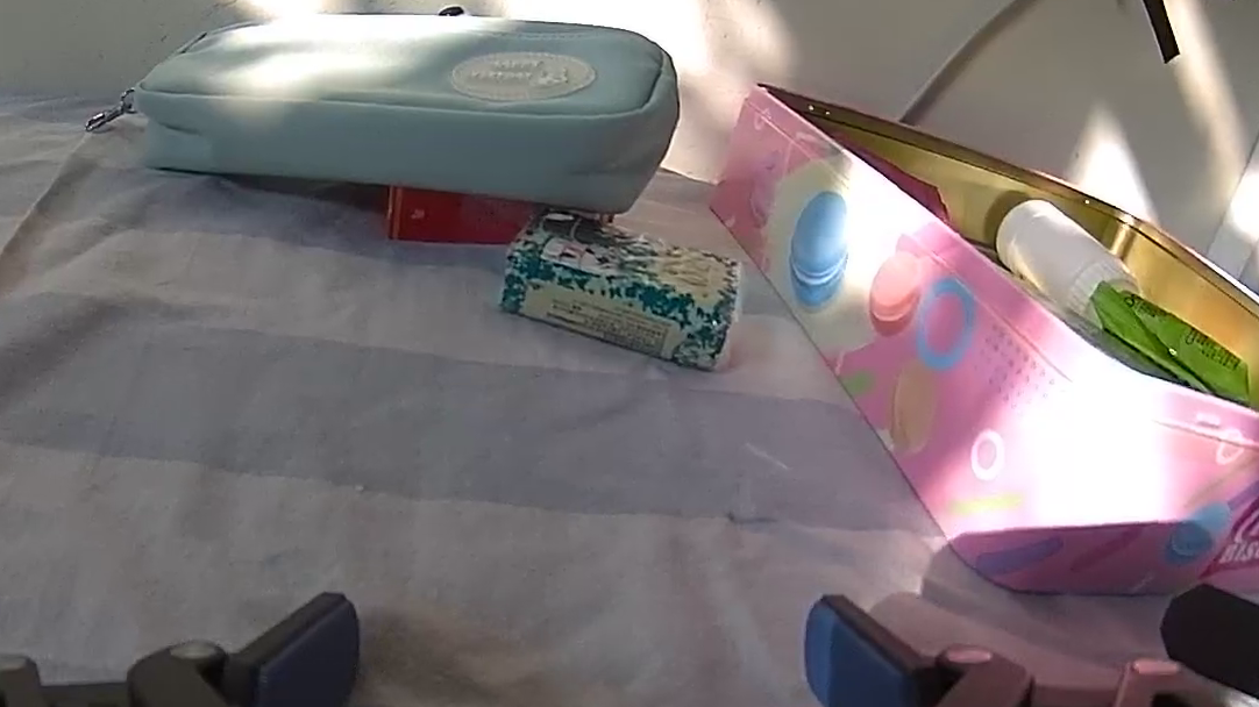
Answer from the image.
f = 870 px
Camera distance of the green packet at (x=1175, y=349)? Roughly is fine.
13 inches
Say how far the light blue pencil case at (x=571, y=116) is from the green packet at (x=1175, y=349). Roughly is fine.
11 inches
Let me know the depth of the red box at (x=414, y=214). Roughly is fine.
12 inches
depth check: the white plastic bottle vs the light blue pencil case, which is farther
the white plastic bottle
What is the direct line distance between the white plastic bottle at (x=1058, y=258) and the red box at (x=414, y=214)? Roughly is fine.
14 inches
